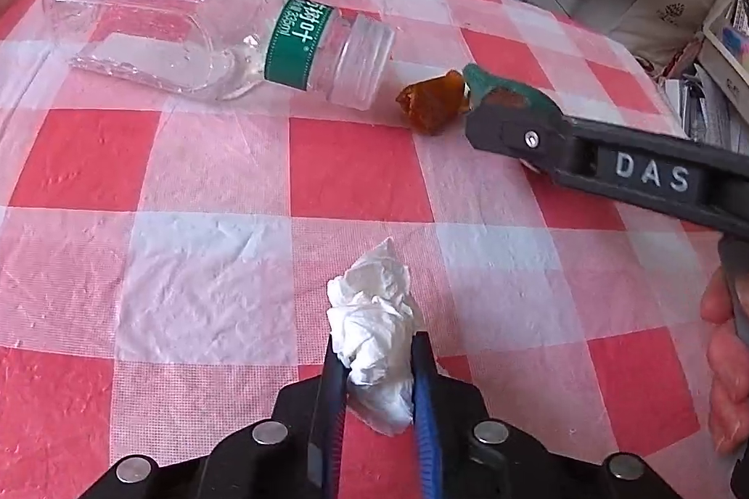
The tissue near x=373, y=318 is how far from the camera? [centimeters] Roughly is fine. 11 cm
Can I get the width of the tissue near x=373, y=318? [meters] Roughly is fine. 0.02 m
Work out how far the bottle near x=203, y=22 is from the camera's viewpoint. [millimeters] 148 mm
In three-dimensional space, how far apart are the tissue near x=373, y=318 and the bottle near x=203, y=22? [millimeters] 125 mm
